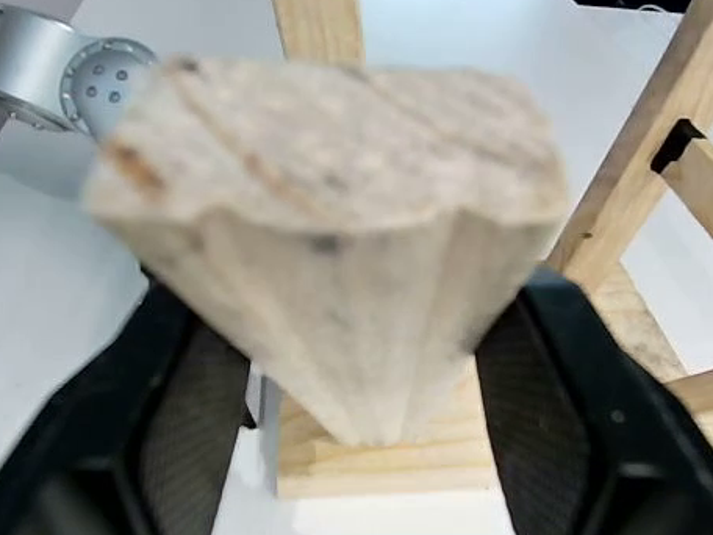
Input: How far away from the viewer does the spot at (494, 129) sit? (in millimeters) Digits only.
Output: 61
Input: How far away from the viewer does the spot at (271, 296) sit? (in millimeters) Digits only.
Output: 62
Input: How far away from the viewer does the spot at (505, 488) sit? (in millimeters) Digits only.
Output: 79
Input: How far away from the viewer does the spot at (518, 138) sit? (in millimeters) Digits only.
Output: 60
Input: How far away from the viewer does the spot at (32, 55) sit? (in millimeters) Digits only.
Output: 238
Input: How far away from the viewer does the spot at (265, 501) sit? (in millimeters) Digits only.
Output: 228
